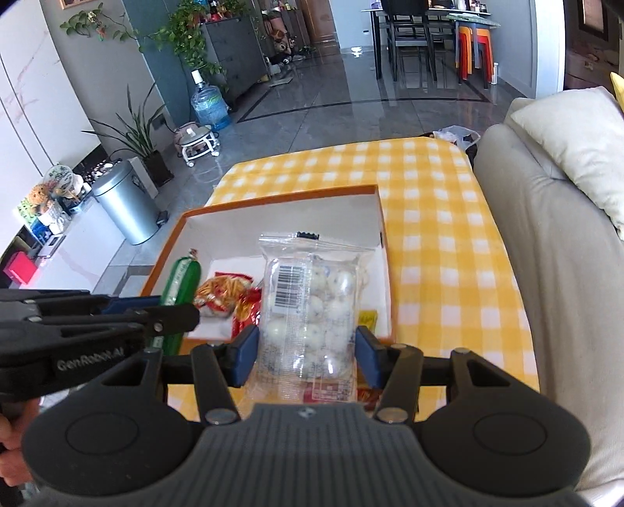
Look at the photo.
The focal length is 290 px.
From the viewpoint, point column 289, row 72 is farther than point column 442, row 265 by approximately 2911 millimetres.
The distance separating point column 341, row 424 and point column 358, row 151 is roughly 661 millimetres.
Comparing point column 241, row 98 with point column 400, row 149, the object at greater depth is point column 241, row 98.
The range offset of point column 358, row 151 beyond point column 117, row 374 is 569 millimetres.
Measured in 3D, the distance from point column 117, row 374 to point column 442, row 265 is 405 millimetres.
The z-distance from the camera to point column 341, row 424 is 53 millimetres.
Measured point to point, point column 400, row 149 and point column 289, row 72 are 3566 millimetres apart.
